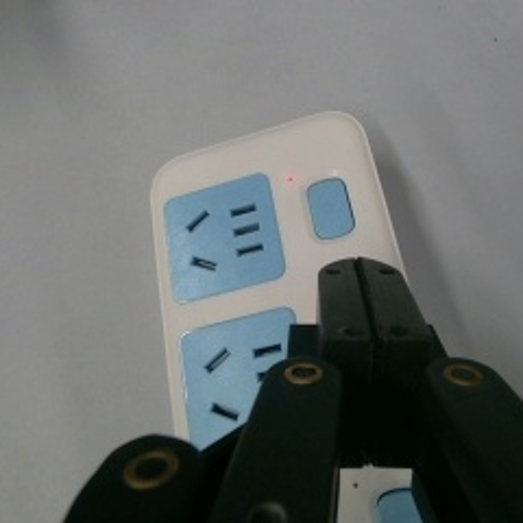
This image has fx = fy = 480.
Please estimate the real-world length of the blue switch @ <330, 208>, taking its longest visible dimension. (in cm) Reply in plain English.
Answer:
I'd put the blue switch @ <330, 208> at 1.8 cm.
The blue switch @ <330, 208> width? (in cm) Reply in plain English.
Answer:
1.2 cm or so.
